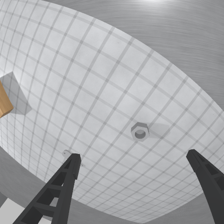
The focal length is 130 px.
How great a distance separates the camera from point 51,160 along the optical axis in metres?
0.279

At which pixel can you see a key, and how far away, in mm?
(67, 154), 253 mm

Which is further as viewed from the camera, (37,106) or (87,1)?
(37,106)

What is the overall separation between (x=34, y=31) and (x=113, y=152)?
0.261 m

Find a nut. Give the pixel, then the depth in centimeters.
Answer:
(140,136), 20.2 centimeters

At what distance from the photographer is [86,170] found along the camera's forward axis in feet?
0.875

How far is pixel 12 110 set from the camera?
24.5cm

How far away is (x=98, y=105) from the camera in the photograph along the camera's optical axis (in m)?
0.200

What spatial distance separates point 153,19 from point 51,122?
242mm

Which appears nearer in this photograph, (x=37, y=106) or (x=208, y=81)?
(x=208, y=81)

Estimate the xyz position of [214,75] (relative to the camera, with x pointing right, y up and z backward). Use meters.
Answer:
(0.153, 0.054, -0.149)

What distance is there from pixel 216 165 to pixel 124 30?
12.54 inches

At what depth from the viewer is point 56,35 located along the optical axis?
167mm

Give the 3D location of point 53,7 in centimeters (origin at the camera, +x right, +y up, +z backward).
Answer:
(-9.5, 16.8, -14.8)

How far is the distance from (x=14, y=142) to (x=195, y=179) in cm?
47.4

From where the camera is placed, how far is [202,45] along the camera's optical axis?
0.137 metres

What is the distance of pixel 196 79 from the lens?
158 millimetres

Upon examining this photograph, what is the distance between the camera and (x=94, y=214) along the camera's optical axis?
0.372 metres

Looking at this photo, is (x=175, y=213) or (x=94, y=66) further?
(x=175, y=213)
